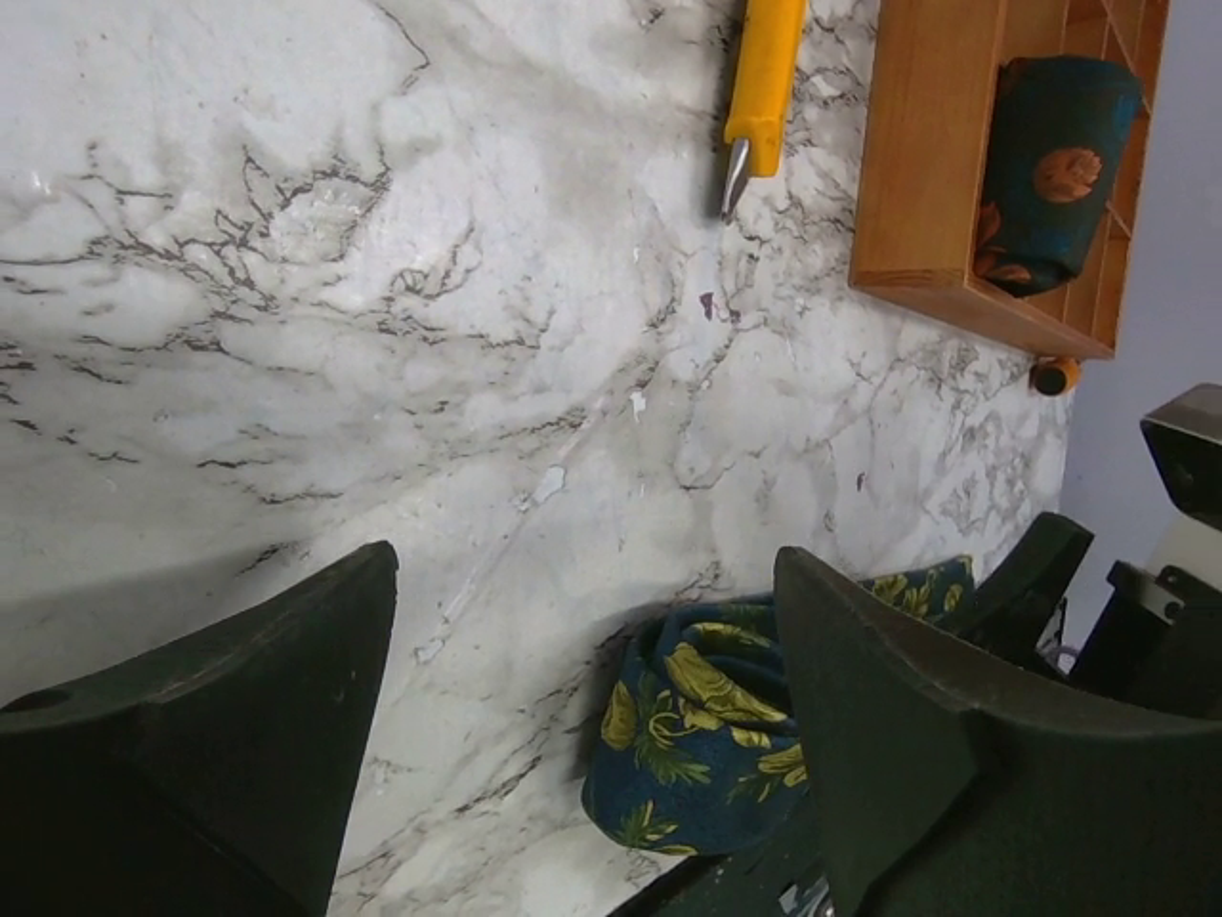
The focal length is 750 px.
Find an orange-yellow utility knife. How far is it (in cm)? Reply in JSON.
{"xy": [753, 138], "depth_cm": 22.8}
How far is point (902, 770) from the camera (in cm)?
8.3
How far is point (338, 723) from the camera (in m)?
0.118
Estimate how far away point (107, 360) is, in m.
0.126
